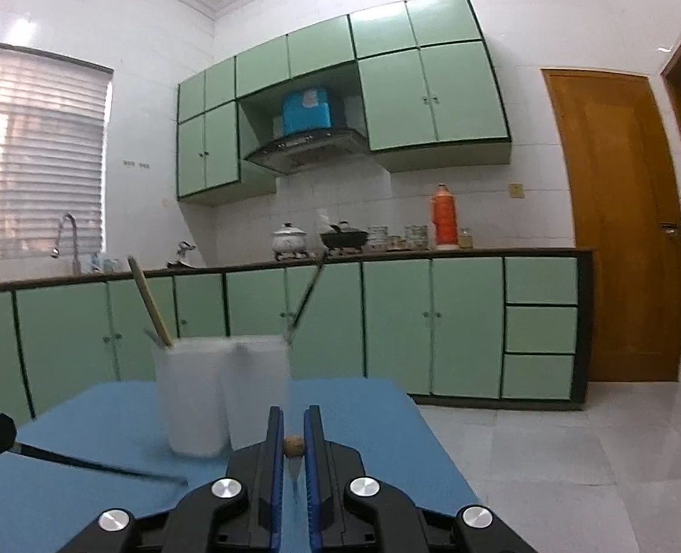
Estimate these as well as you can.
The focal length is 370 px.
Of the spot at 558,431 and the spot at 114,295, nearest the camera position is the spot at 558,431.
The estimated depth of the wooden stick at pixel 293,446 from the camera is ten centimetres.
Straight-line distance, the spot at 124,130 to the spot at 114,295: one hundred thirty-eight centimetres.
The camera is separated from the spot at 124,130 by two hundred thirteen centimetres.
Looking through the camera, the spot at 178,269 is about one hundred ninety-four centimetres away.
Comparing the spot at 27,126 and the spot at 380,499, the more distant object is the spot at 27,126.
